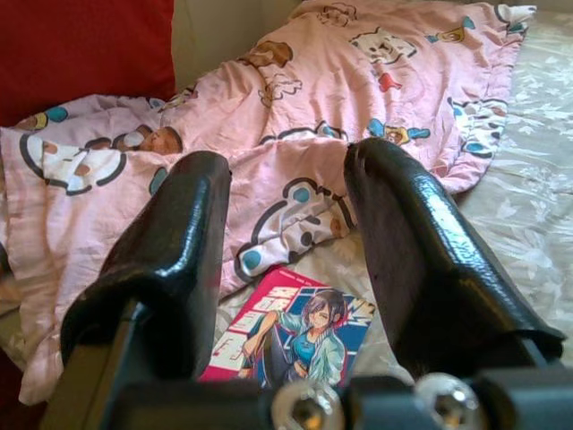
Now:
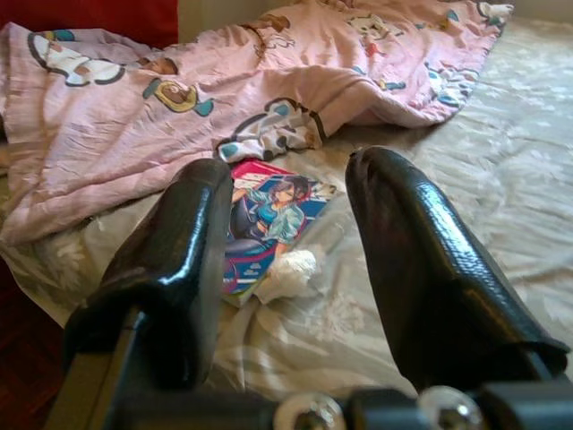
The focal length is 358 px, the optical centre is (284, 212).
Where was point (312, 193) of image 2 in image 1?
[350, 314]
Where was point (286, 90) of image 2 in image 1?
[303, 168]
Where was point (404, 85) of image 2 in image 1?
[428, 133]
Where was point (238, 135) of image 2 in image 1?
[259, 237]
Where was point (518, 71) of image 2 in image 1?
[550, 90]
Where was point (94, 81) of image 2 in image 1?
[96, 184]
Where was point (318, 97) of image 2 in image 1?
[341, 179]
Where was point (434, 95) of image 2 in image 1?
[463, 143]
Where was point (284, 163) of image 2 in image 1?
[311, 263]
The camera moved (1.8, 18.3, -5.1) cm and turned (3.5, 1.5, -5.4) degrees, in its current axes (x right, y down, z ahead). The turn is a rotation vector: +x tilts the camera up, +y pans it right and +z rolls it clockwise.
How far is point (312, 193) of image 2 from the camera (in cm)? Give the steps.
Match in image 1: (350, 314)
Lens distortion: small
With the camera's turn undone = (350, 314) rotated by (-3.5, -1.5, 5.4) degrees = (331, 343)
Parallax in y = 343 - 193 = 150 px
Pixels from centre = 343 - 212 = 131 px
Depth = (focal length * move down - pixels from centre * move ahead) / parallax = (358 * 18.3 - 131 * (-5.1)) / 150 = (6551.4 - (-668.1)) / 150 = 7219.5 / 150 = 48.1 cm
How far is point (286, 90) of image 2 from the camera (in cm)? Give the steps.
Match in image 1: (303, 168)
Lens distortion: small
With the camera's turn undone = (303, 168) rotated by (-3.5, -1.5, 5.4) degrees = (297, 192)
Parallax in y = 192 - 90 = 102 px
Pixels from centre = 192 - 212 = -20 px
Depth = (focal length * move down - pixels from centre * move ahead) / parallax = (358 * 18.3 - (-20) * (-5.1)) / 102 = (6551.4 - 102) / 102 = 6449.4 / 102 = 63.2 cm
